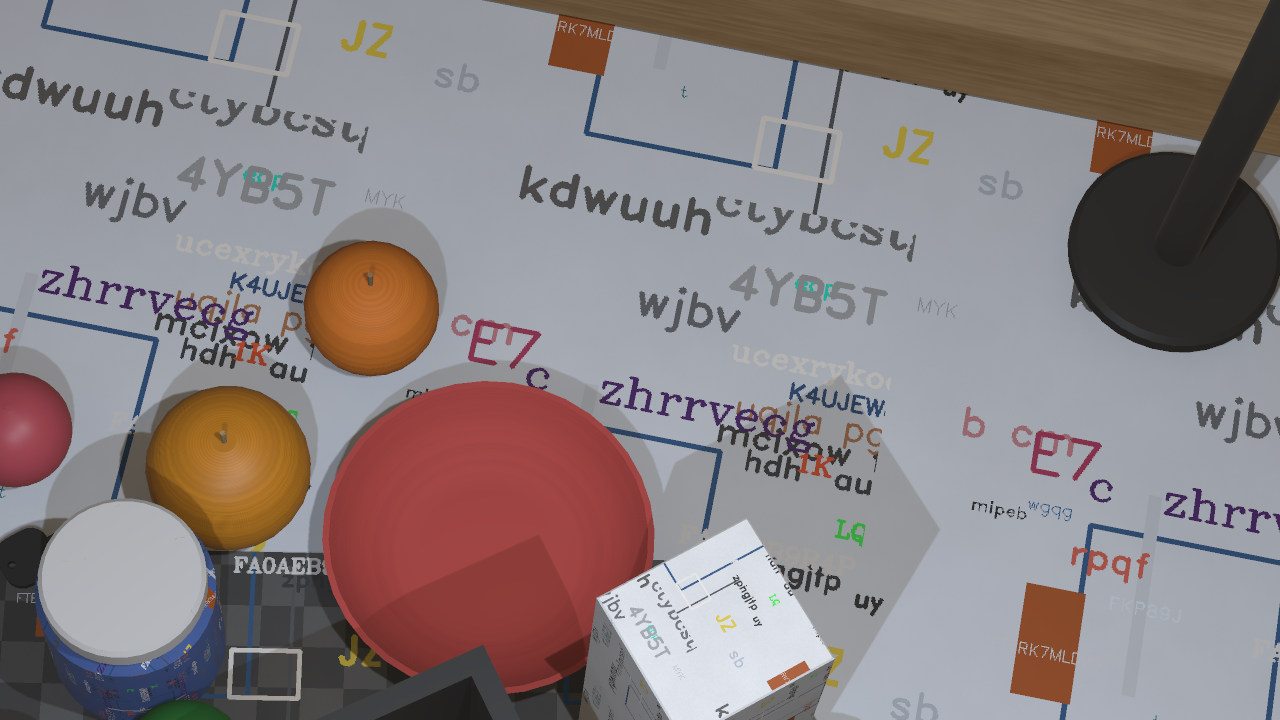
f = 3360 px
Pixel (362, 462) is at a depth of 1.57 m.
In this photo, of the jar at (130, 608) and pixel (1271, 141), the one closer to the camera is the jar at (130, 608).
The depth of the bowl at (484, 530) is 1.58 m.
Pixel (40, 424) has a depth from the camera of 1.54 m.
